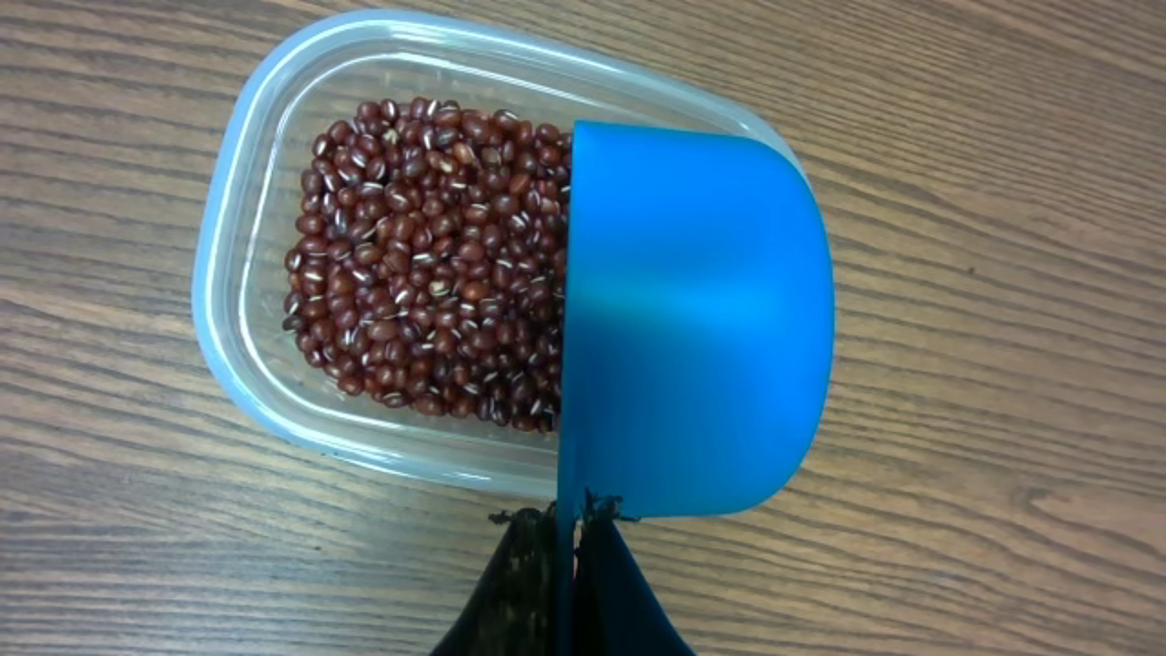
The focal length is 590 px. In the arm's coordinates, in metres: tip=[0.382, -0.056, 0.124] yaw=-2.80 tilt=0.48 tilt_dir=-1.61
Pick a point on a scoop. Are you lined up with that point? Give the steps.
Scoop: pixel (693, 328)
Going straight down, the gripper lands at: (532, 460)
Offset right in the picture ≈ 0.027 m
Offset up in the picture ≈ 0.035 m
Picture right, in the arm's axes = (cos(yaw), sin(yaw)) = (cos(-2.80), sin(-2.80)) = (-0.942, -0.335)
Picture up, in the arm's axes = (-sin(yaw), cos(yaw)) = (0.335, -0.942)
Move = offset right × picture right + offset up × picture up = 0.027 × (-0.942, -0.335) + 0.035 × (0.335, -0.942) = (-0.014, -0.042) m
Target = tip + move = (0.382, -0.056) + (-0.014, -0.042) = (0.368, -0.098) m
Length of the move = √((-0.014)² + (-0.042)²) = 0.044 m
Lined up (within 0.02 m)? 0.044 ≥ 0.02, so no
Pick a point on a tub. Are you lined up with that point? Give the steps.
Tub: pixel (228, 310)
Going straight down, the gripper lands at: (532, 460)
Offset right in the picture ≈ -0.074 m
Offset up in the picture ≈ 0.038 m
Picture right, in the arm's axes = (cos(yaw), sin(yaw)) = (cos(-2.80), sin(-2.80)) = (-0.942, -0.335)
Picture up, in the arm's axes = (-sin(yaw), cos(yaw)) = (0.335, -0.942)
Move = offset right × picture right + offset up × picture up = -0.074 × (-0.942, -0.335) + 0.038 × (0.335, -0.942) = (0.082, -0.011) m
Target = tip + move = (0.382, -0.056) + (0.082, -0.011) = (0.464, -0.067) m
Length of the move = √(0.082² + (-0.011)²) = 0.083 m
Lined up (within 0.02 m)? 0.083 ≥ 0.02, so no
